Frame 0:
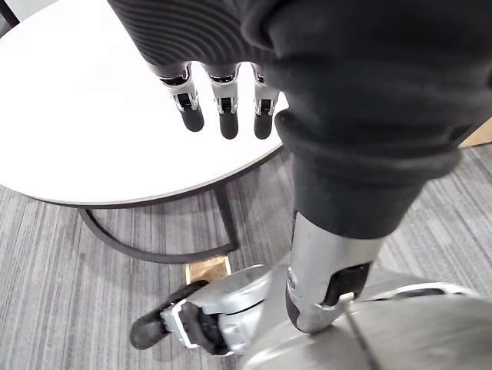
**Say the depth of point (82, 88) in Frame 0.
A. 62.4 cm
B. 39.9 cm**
B

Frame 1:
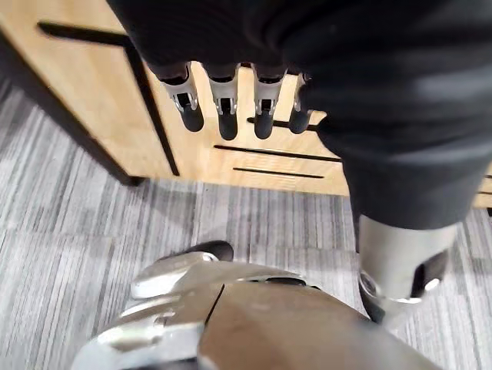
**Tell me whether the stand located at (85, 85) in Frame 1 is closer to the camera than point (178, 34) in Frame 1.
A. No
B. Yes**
A

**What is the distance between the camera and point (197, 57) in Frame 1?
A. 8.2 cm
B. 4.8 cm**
A

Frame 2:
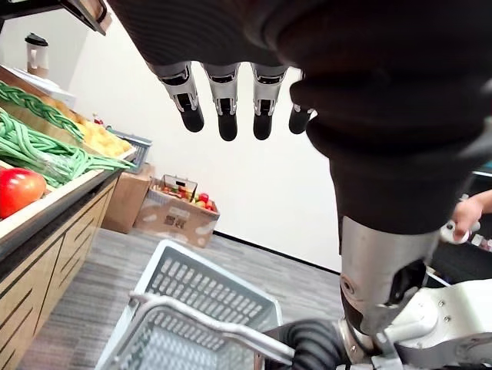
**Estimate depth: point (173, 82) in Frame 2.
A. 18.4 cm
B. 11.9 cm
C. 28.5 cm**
B

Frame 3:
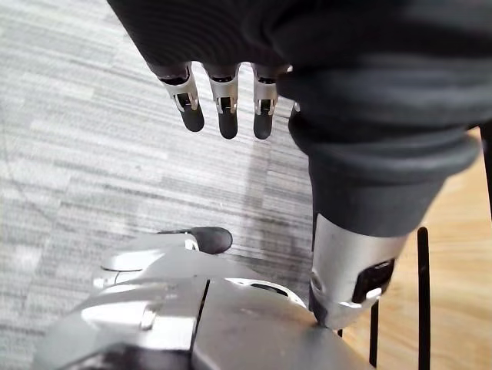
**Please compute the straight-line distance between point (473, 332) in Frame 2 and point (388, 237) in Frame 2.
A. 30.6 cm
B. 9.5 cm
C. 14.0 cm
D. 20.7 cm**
D

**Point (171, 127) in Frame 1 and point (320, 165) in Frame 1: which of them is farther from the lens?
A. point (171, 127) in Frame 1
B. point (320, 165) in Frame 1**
B

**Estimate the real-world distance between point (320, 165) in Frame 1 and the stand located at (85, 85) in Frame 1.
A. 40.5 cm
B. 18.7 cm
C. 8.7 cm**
A

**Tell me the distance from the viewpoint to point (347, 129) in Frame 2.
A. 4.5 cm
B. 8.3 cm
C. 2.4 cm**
B

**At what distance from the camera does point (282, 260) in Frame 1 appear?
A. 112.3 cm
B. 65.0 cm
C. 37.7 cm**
B

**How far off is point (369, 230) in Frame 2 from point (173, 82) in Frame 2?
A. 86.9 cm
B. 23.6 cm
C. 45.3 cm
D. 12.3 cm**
D

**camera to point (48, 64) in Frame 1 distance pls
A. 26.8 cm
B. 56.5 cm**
A

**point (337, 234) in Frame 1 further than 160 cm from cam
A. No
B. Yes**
A

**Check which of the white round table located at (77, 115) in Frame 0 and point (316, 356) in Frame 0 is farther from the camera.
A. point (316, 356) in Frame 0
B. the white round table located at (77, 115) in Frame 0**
B

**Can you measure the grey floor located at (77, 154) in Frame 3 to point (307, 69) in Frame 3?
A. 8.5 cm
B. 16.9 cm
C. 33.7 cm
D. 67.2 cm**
D

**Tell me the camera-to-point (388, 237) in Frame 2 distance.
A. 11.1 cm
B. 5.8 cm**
A

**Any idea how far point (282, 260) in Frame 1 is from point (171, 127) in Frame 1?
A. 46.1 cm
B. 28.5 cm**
A

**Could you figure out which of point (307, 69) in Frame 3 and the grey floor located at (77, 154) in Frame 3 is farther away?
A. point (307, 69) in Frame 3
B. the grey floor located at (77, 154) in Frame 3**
B

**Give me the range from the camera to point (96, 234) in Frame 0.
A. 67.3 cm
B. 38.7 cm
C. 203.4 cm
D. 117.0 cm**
A

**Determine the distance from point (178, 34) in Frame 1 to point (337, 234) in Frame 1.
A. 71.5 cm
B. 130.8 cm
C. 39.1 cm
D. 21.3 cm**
A

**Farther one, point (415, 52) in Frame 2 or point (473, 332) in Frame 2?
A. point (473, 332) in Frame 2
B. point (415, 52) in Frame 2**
A

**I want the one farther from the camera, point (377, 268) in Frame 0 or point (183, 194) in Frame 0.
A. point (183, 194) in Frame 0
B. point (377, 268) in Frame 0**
B

